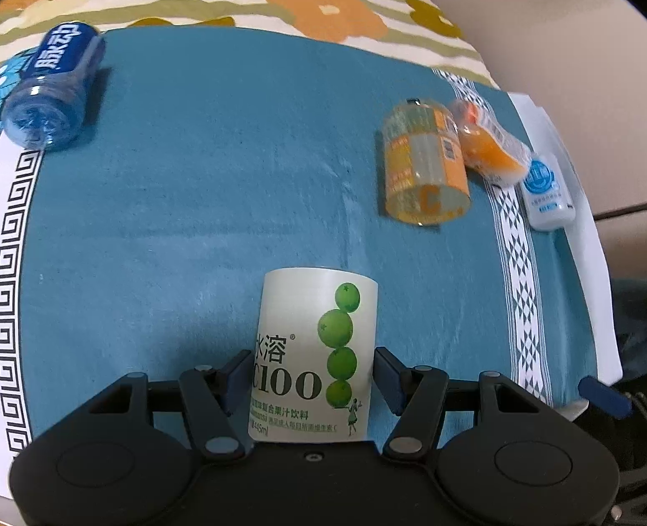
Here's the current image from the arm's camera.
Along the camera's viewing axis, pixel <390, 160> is 203 millimetres out.
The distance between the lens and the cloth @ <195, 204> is 182 millimetres.
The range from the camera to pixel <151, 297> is 161 millimetres.
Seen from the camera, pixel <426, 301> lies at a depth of 224 millimetres.
